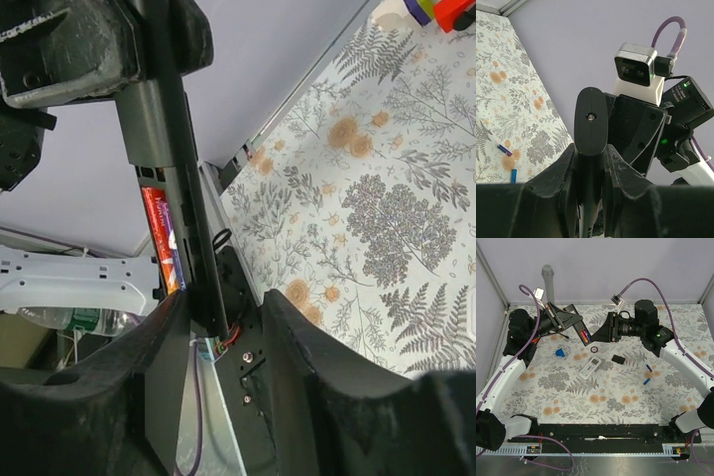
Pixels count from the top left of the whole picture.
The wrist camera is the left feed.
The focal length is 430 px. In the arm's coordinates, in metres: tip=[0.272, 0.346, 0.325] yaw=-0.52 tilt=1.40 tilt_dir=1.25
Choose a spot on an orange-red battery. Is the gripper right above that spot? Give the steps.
Orange-red battery: at (159, 230)
Going straight down, the gripper lands at: (226, 295)
Gap right in the image ≈ -0.005 m
Gap up in the image ≈ 0.018 m
Image right, in the arm's axes = (cos(yaw), sin(yaw)) = (cos(-0.52), sin(-0.52)) = (0.868, -0.497)
Image up, in the arm's axes = (-sin(yaw), cos(yaw)) = (0.497, 0.868)
Move = gap right × image right + gap up × image up = -0.005 × (0.868, -0.497) + 0.018 × (0.497, 0.868) = (0.005, 0.018) m
Goal = tip + move = (0.272, 0.346) + (0.005, 0.018) = (0.277, 0.364) m
Distance to move = √(0.005² + 0.018²) = 0.019 m
Lined up (within 0.02 m)? 0.019 < 0.02, so yes
